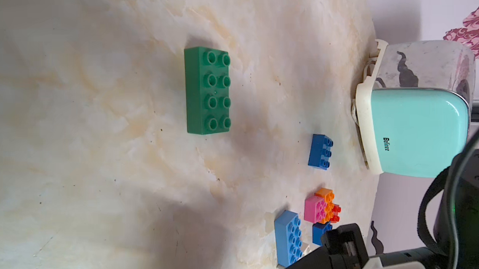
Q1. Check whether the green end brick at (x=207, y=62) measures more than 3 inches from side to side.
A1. no

